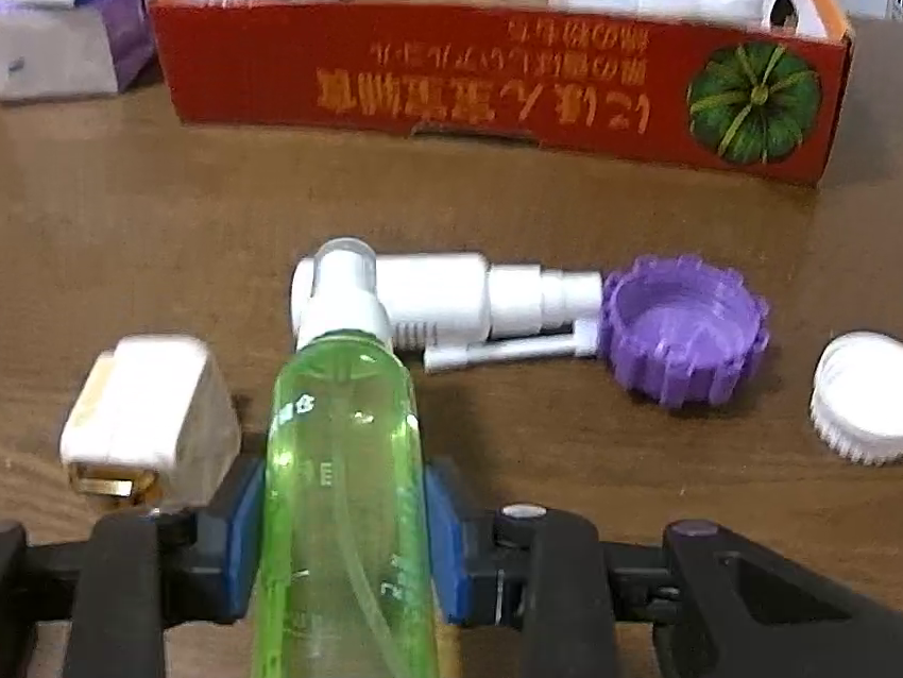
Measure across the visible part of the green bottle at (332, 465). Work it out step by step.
Physical size ≈ 2.6 cm
Edges: (267, 465), (422, 465)
Size in pixels = 422 - 267 = 155 px
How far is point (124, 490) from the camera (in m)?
0.186
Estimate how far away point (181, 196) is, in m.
0.352
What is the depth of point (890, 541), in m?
0.173
